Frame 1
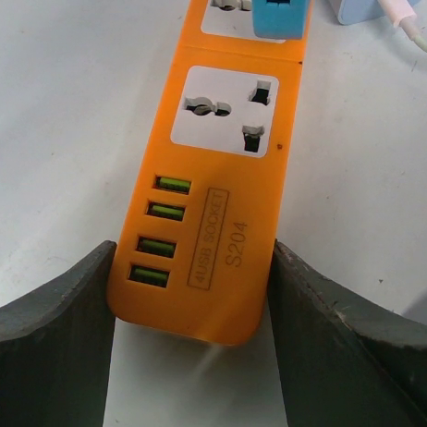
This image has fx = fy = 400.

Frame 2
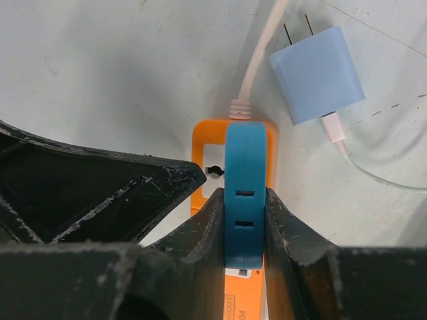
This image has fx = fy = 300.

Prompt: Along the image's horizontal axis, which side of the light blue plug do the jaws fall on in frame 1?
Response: left

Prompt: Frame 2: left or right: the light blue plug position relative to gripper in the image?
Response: right

